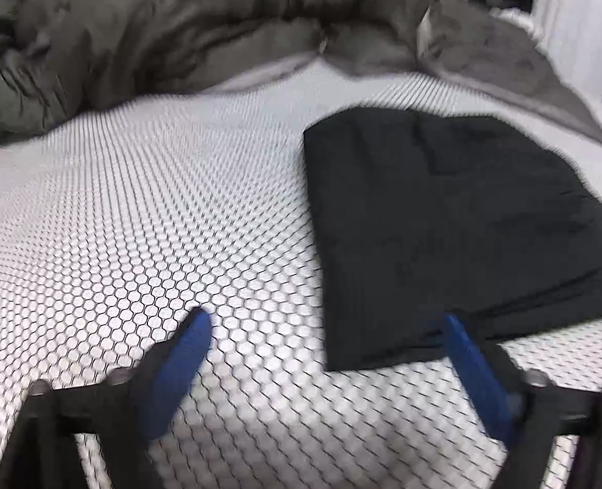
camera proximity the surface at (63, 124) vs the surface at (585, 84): the surface at (63, 124)
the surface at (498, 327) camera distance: 168 mm
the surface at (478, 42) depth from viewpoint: 660 mm
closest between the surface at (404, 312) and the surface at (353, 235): the surface at (404, 312)
